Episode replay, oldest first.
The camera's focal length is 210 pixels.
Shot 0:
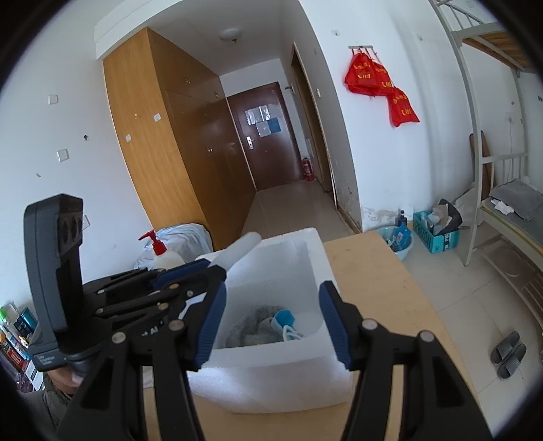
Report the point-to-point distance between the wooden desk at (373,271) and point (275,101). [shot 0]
3.85m
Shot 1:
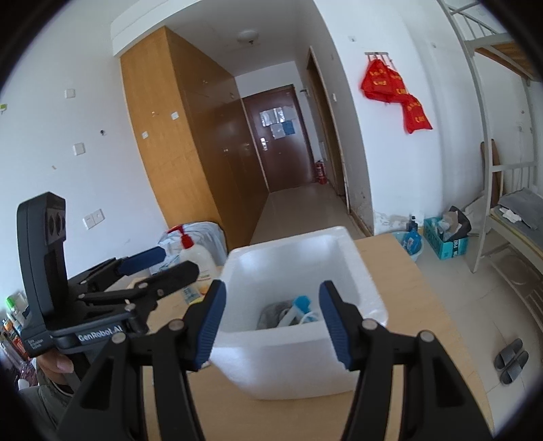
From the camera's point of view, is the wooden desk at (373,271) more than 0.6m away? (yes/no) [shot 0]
no
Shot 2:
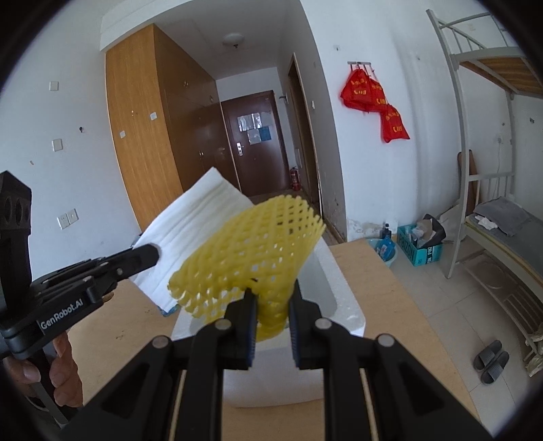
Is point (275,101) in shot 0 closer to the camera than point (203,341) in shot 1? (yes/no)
no
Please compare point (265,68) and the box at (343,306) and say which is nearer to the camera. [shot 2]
the box at (343,306)
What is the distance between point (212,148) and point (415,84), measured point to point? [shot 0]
2.17m
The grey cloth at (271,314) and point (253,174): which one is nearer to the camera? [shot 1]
the grey cloth at (271,314)
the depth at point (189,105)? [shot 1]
1.46m
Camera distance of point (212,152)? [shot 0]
2.17m
